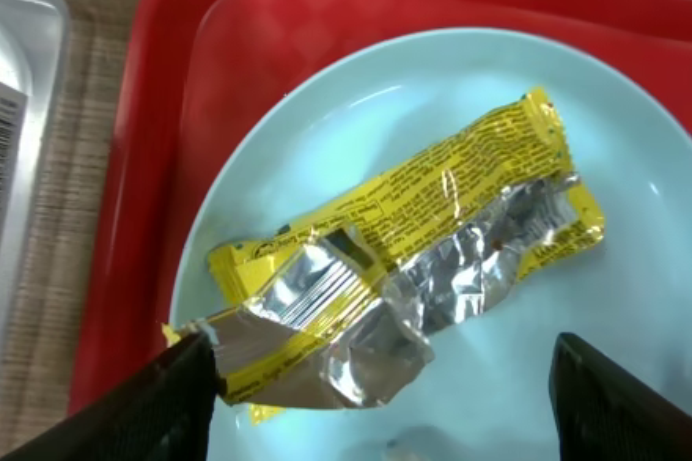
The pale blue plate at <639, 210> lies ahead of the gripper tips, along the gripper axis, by 0.088 m.
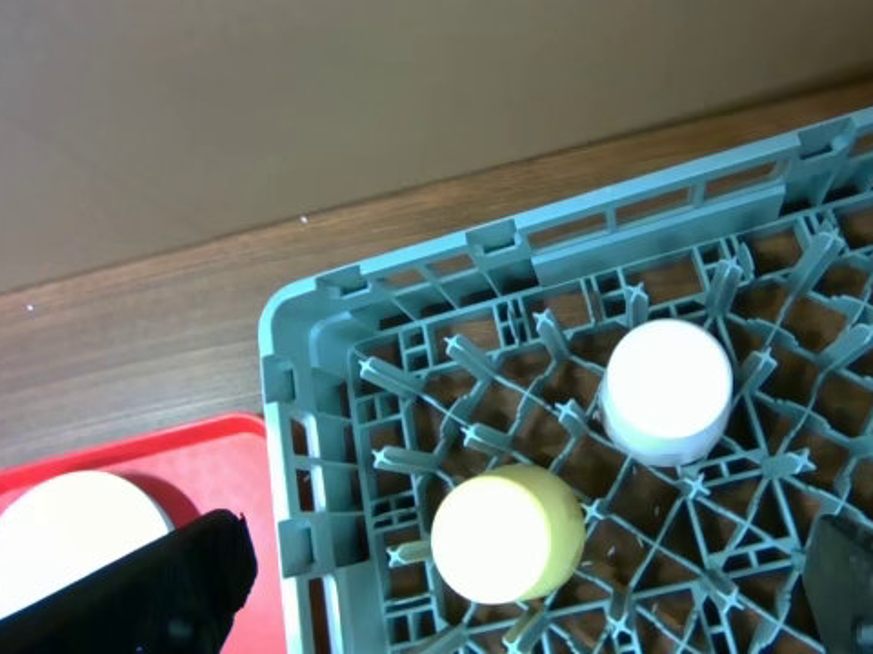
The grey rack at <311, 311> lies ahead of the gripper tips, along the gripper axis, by 0.270 m.
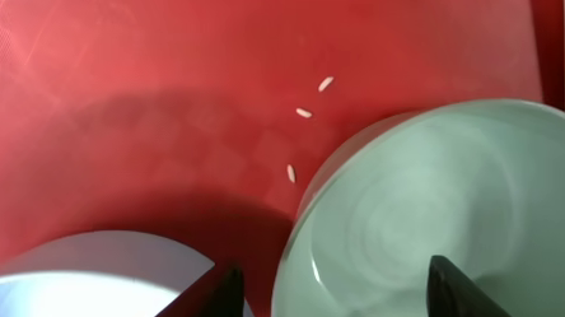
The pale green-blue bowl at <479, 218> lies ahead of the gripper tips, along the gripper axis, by 0.064 m.
